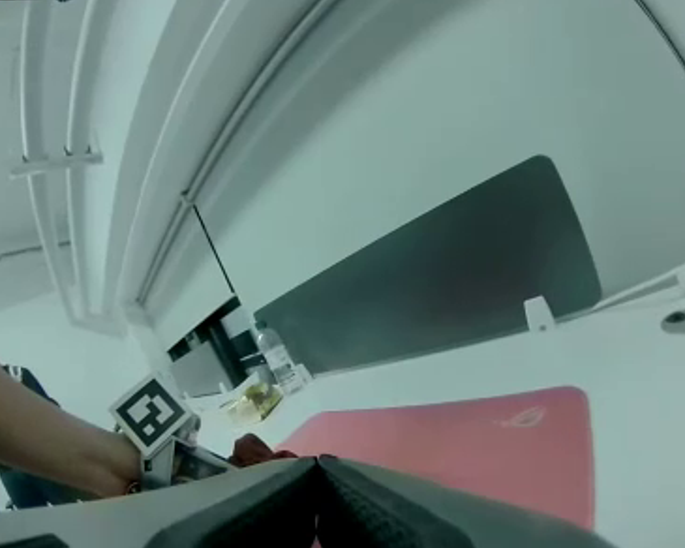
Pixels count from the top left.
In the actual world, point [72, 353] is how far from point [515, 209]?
385.7 centimeters
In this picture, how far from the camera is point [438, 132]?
68.3 centimeters
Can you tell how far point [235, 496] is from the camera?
6.5 centimeters
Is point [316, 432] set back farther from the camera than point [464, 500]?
Yes
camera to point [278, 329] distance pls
77.9 centimeters
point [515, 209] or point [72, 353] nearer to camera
Point [515, 209]
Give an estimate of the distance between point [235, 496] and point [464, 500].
6.8 centimeters
